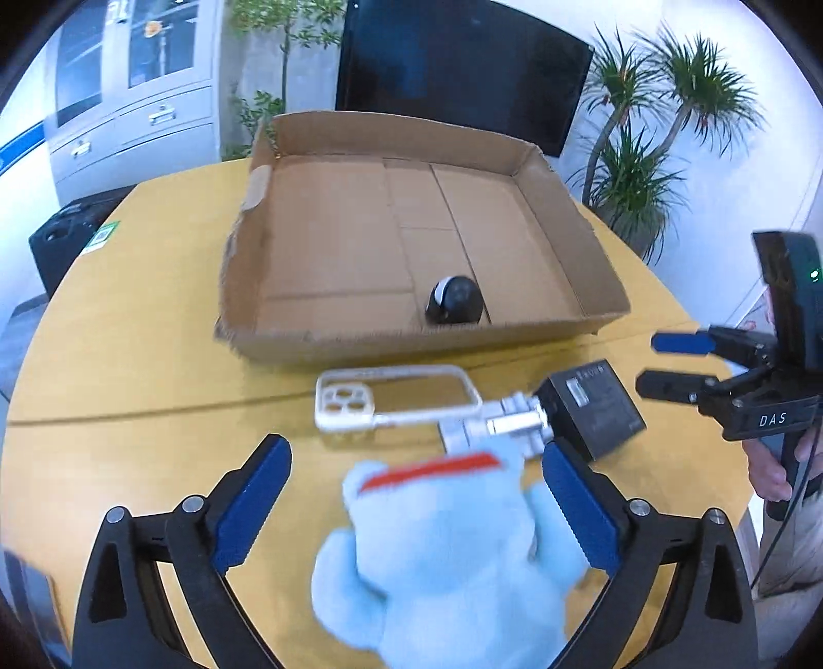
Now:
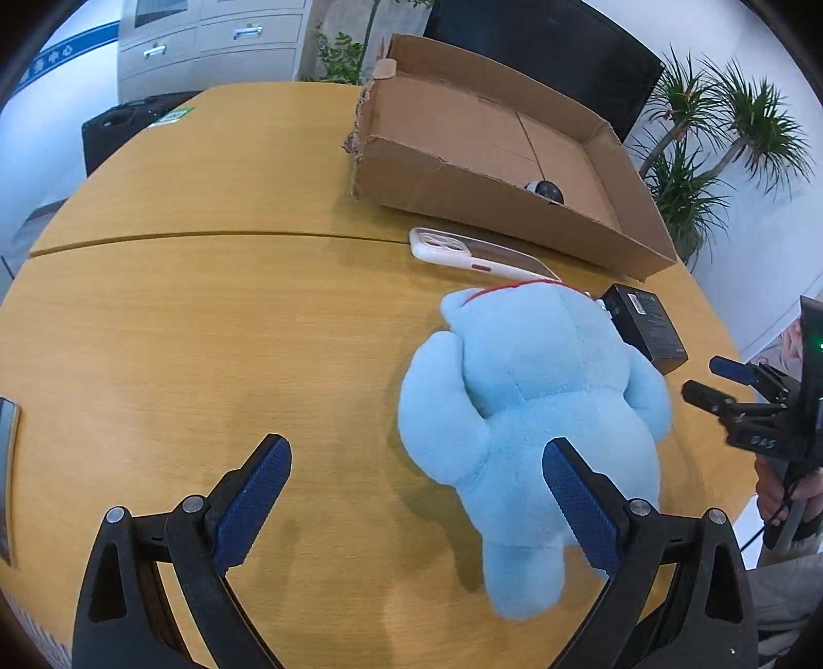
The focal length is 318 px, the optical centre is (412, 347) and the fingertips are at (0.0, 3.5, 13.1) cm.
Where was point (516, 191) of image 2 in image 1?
[409, 333]
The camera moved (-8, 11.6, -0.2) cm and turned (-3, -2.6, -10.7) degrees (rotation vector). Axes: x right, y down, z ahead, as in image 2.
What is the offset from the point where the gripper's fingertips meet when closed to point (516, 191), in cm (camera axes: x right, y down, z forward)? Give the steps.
Match in image 1: (409, 333)
Lens distortion: too large to triangulate
Depth by eye ≈ 25.0 cm
Right of the camera ≈ 9.3 cm
Down from the camera ≈ -13.9 cm
Offset = (right, down, depth) - fingertips = (9.3, -13.9, 25.0) - (0.0, 3.5, 13.1) = (9.3, -17.4, 11.9) cm
Would closing now pinch that exact spot? no
